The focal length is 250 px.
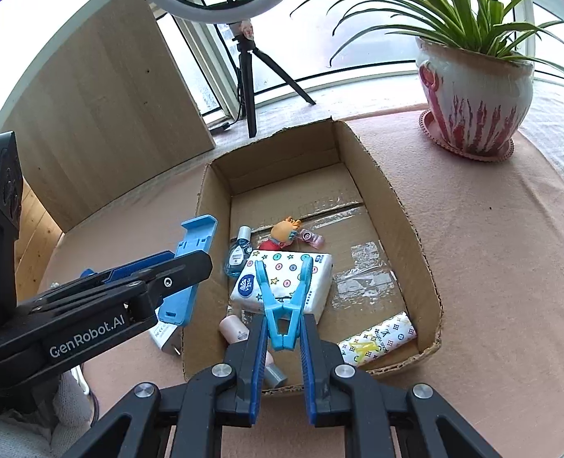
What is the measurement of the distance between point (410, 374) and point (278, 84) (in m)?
0.576

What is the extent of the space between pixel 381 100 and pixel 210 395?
48.7cm

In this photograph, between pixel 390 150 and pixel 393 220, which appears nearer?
pixel 393 220

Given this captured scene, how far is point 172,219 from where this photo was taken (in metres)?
0.349

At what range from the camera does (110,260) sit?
351 millimetres

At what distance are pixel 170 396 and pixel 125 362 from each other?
0.768ft

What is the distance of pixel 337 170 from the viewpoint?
29.1 centimetres

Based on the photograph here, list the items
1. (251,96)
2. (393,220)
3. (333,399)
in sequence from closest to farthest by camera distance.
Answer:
(333,399), (393,220), (251,96)

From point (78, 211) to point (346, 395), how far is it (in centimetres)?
70.6

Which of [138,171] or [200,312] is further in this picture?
[138,171]

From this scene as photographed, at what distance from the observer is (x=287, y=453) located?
13.0 cm

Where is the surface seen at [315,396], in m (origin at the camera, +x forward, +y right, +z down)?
(0.066, 0.011, 0.052)

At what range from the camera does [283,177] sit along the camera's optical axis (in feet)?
1.014

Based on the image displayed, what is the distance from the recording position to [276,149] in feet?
0.941

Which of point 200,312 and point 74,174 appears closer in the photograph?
point 200,312

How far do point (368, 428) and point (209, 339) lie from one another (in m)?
0.153

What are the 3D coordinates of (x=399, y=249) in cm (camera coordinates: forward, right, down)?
(17.3, 8.7, 1.4)

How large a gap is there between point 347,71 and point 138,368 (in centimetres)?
65.4

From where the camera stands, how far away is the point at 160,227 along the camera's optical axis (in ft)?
1.143

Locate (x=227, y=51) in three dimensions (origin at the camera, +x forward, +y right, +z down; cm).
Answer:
(41.7, -10.8, -36.5)

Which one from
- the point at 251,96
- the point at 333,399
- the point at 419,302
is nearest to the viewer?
the point at 333,399

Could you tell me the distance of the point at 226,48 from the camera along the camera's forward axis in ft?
1.349

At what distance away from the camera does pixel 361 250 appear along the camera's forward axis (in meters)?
0.217
